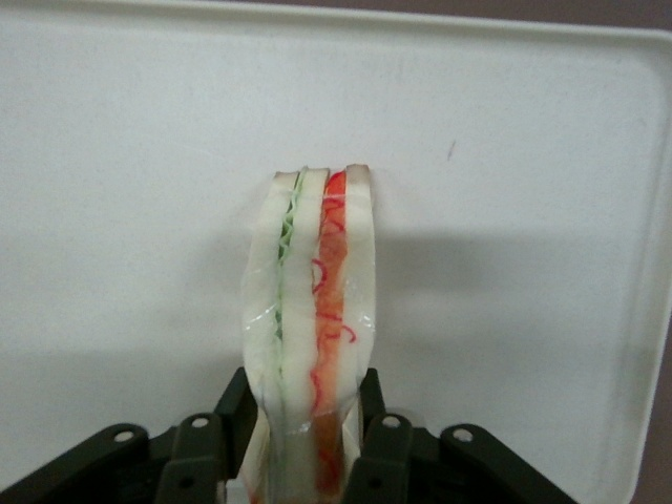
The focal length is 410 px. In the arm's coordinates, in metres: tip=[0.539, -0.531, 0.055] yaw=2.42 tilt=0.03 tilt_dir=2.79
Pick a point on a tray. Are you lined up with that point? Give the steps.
Tray: at (127, 158)
Going straight down, the gripper lands at: (308, 387)
Error right in the image ≈ -0.087 m
Error up in the image ≈ 0.094 m
Image right, in the arm's axes = (cos(yaw), sin(yaw)) = (cos(2.42), sin(2.42)) = (-0.751, 0.661)
Image up, in the arm's axes = (-sin(yaw), cos(yaw)) = (-0.661, -0.751)
Move = error right * image right + error up * image up = -0.087 * (-0.751, 0.661) + 0.094 * (-0.661, -0.751) = (0.003, -0.128) m
Goal = tip + move = (0.539, -0.531) + (0.003, -0.128) = (0.542, -0.659) m
Length of the move = sqrt(0.003^2 + (-0.128)^2) = 0.128 m
Lined up (within 0.02 m)? 0.128 >= 0.02, so no
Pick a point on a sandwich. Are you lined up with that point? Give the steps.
Sandwich: at (310, 285)
Going straight down, the gripper lands at: (308, 387)
Error right in the image ≈ 0.002 m
Error up in the image ≈ 0.045 m
Image right, in the arm's axes = (cos(yaw), sin(yaw)) = (cos(2.42), sin(2.42)) = (-0.751, 0.661)
Image up, in the arm's axes = (-sin(yaw), cos(yaw)) = (-0.661, -0.751)
Move = error right * image right + error up * image up = 0.002 * (-0.751, 0.661) + 0.045 * (-0.661, -0.751) = (-0.031, -0.032) m
Goal = tip + move = (0.539, -0.531) + (-0.031, -0.032) = (0.508, -0.563) m
Length of the move = sqrt((-0.031)^2 + (-0.032)^2) = 0.045 m
Lined up (within 0.02 m)? 0.045 >= 0.02, so no
